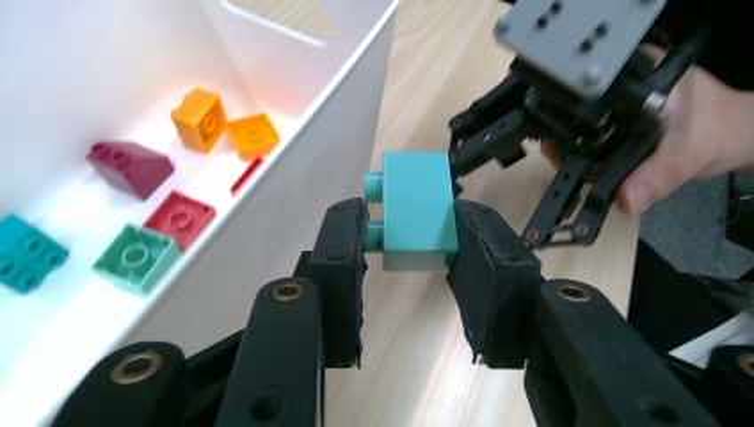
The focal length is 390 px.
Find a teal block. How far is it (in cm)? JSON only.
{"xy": [143, 253], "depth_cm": 22.3}
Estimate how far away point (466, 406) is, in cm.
21.7
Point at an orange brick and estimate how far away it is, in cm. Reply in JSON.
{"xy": [198, 118], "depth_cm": 25.9}
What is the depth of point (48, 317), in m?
0.215
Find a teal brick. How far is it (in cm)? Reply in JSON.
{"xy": [32, 255], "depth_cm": 21.1}
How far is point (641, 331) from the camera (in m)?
0.316
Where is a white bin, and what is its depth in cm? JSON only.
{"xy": [105, 59], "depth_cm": 23.6}
